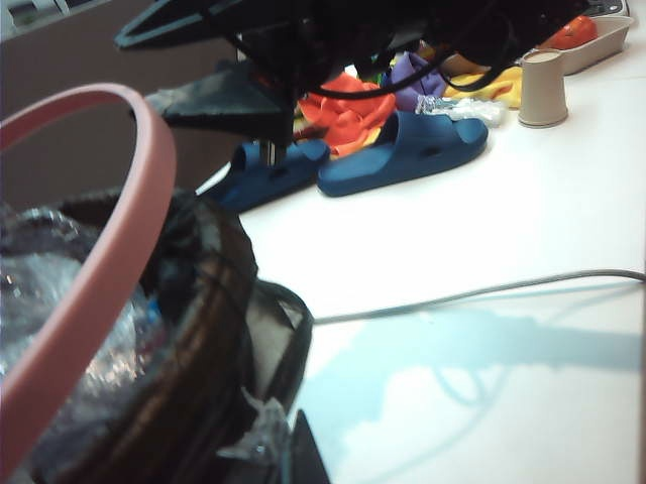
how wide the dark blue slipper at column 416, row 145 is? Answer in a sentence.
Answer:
It's about 4.3 in across.
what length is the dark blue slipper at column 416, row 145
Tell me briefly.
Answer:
Approximately 10.4 in.
